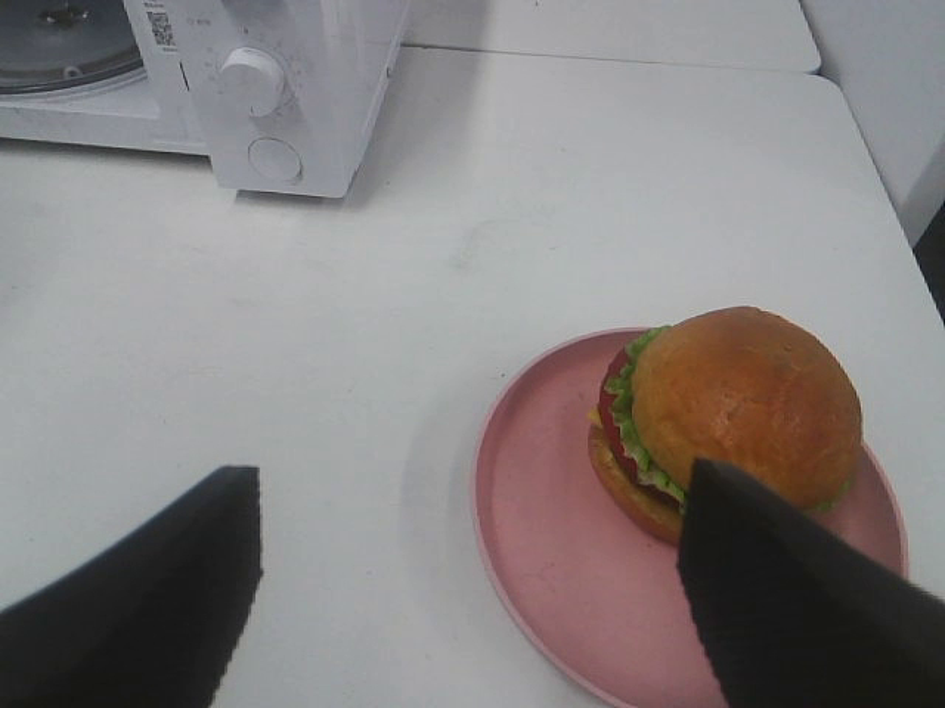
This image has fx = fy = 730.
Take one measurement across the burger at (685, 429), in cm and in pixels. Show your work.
Physical size ≈ 12.5 cm
Opposite edges: (590, 450), (856, 393)
Apparent size = √((856 - 590)² + (450 - 393)²) = 272 px
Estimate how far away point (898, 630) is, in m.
0.072
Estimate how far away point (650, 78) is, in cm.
67.4
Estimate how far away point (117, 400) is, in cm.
42.4
